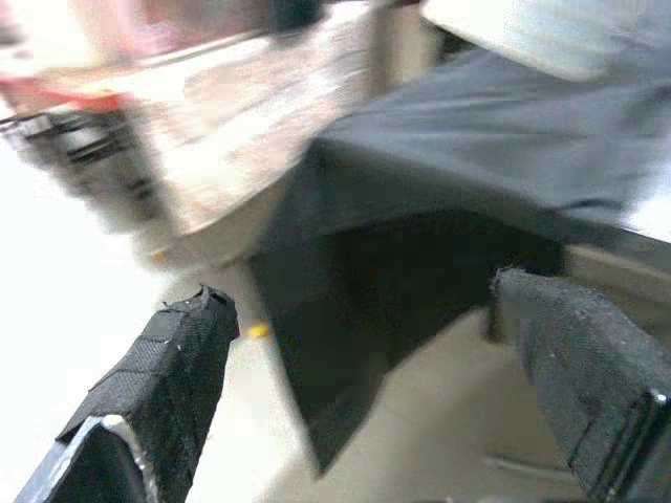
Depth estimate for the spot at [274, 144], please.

Around 79cm.

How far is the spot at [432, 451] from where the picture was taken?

It's 84cm away.

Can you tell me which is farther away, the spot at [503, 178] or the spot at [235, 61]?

The more distant is the spot at [235, 61].

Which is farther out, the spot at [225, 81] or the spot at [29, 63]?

The spot at [29, 63].

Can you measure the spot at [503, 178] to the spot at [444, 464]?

About 66cm apart.

